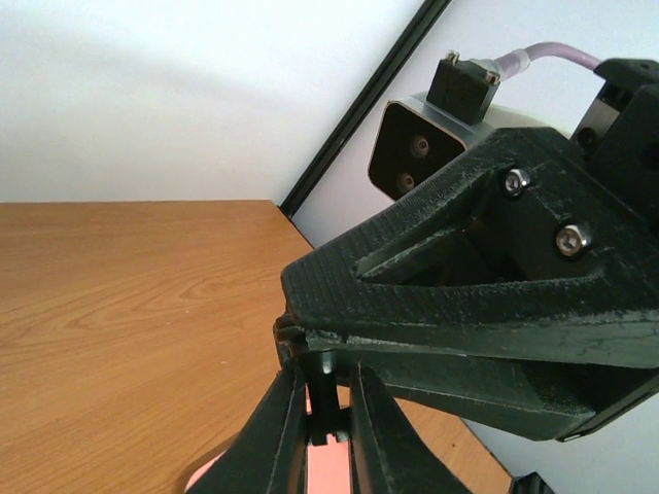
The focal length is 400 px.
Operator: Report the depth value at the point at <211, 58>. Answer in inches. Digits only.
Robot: 20.9
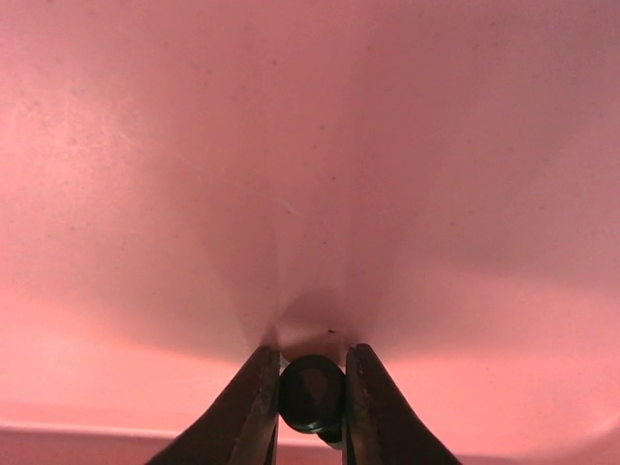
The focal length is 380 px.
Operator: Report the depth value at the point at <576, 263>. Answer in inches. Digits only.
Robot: 3.3
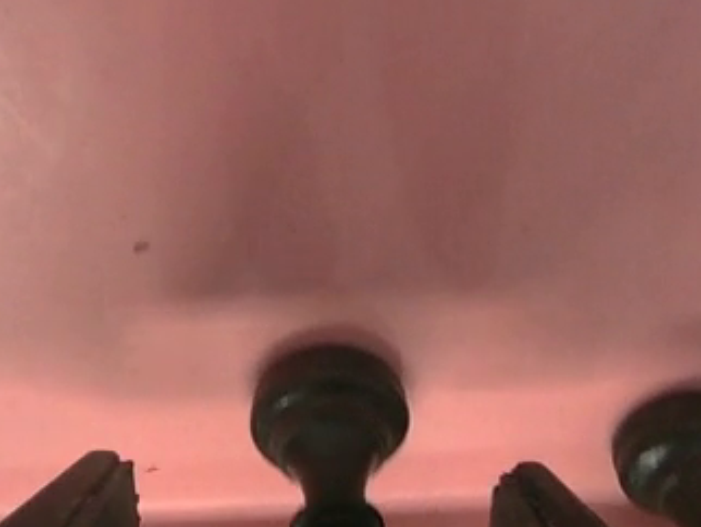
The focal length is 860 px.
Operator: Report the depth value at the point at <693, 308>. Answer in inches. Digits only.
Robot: 4.2
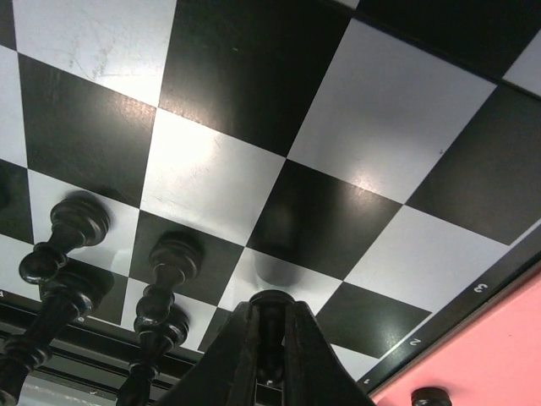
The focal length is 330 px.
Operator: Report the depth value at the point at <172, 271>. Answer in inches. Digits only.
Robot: 3.6
